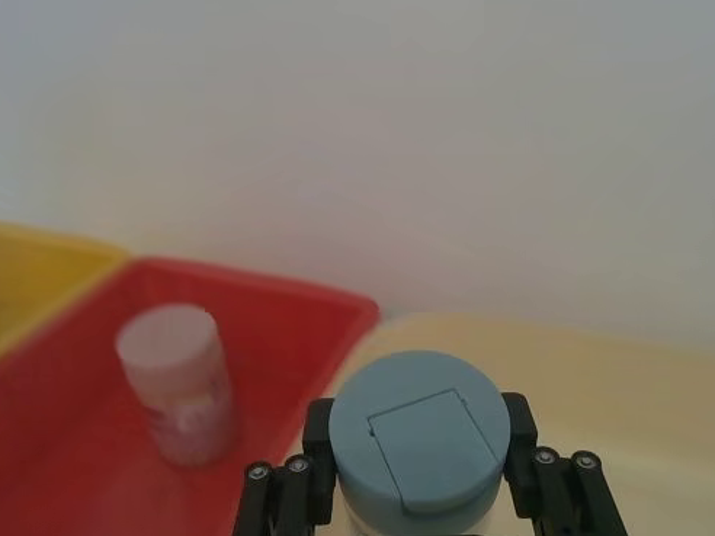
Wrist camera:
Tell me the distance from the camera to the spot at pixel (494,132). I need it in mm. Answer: 340 millimetres
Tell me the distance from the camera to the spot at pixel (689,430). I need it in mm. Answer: 305 millimetres
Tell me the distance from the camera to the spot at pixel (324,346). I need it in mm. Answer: 365 millimetres
